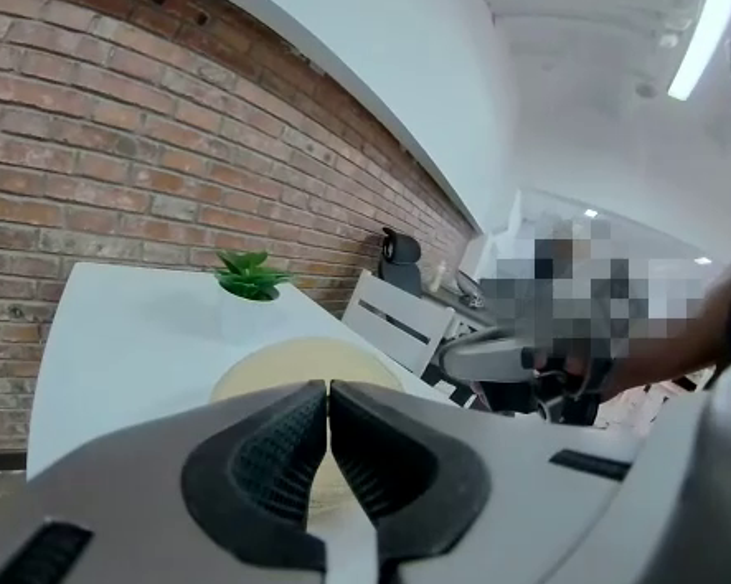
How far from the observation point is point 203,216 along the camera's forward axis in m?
0.546

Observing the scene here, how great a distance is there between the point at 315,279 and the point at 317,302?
0.127 m

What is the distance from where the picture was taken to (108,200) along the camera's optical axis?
343mm

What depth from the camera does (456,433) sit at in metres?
0.073

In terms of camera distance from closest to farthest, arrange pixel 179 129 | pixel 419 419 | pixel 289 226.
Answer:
pixel 419 419, pixel 179 129, pixel 289 226

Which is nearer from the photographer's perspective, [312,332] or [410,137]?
[312,332]

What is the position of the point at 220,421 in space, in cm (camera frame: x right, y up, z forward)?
(-4.7, -4.6, 7.2)

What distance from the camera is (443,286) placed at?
6.635ft

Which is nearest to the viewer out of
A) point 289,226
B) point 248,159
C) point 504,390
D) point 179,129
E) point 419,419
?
point 419,419

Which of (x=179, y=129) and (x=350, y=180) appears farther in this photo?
(x=350, y=180)

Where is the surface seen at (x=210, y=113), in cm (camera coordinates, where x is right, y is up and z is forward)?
(-36.5, 43.0, 43.3)

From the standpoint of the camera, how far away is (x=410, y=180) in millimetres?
1265

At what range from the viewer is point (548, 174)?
7.958ft

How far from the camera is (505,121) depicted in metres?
1.972

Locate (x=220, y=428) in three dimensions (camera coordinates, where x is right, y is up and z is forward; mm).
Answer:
(-45, -46, 69)

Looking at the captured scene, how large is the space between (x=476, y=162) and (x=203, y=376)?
2.013 meters

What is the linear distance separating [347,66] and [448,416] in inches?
31.82

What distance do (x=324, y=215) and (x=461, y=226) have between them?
72.15 inches

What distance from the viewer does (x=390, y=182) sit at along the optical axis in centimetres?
113.8

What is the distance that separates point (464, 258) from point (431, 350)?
2.298m

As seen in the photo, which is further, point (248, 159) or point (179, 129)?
point (248, 159)

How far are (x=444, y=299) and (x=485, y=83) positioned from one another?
154.0 cm

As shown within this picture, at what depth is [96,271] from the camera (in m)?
0.348
